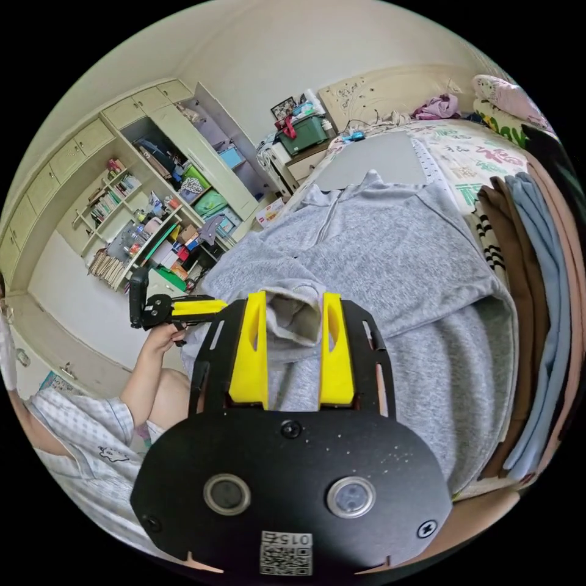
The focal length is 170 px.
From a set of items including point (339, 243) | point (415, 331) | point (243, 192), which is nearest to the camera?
point (415, 331)

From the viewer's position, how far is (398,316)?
0.182 meters

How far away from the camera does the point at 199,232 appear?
1.531 m

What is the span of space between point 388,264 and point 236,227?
245.7cm

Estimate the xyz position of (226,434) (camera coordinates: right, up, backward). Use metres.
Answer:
(-0.022, -0.045, -0.044)

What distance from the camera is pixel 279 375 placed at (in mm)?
227

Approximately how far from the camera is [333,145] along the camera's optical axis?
1.153 m

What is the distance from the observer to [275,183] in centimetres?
190.2

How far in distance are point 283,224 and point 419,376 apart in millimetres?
514

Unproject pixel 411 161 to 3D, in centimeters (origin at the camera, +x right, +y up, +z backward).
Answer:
(40.3, 46.9, -39.4)

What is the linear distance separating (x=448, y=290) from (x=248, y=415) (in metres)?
0.234

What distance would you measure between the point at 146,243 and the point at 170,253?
1.488 feet

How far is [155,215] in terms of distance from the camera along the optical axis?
64.53 inches

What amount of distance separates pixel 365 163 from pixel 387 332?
738 mm

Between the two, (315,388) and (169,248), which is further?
(169,248)

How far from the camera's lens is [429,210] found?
23.4 cm

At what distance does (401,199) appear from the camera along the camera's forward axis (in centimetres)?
30.5

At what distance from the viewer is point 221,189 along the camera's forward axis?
196.2 centimetres

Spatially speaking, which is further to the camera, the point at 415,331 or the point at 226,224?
the point at 226,224

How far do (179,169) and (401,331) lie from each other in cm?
265.4

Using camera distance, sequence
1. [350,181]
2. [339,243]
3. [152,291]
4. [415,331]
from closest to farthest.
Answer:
[415,331]
[339,243]
[350,181]
[152,291]

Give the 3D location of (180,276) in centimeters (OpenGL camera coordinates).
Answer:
(-149.3, 30.2, -199.9)
